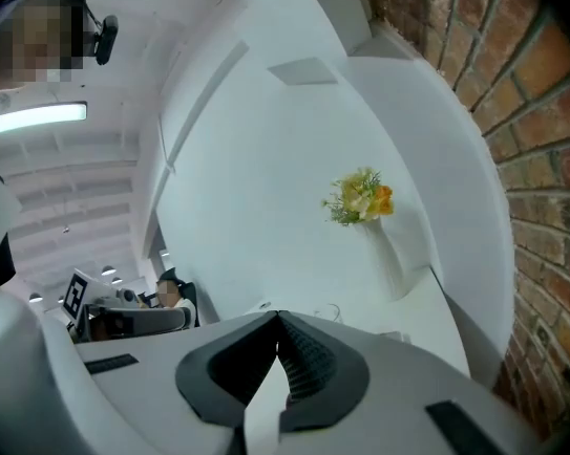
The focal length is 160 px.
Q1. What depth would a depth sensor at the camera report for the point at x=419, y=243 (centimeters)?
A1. roughly 37.5 cm

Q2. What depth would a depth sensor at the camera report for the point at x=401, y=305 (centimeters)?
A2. roughly 32.3 cm

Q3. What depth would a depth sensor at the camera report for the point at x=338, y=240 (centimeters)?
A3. roughly 56.3 cm

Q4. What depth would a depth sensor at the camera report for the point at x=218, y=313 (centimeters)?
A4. roughly 123.4 cm

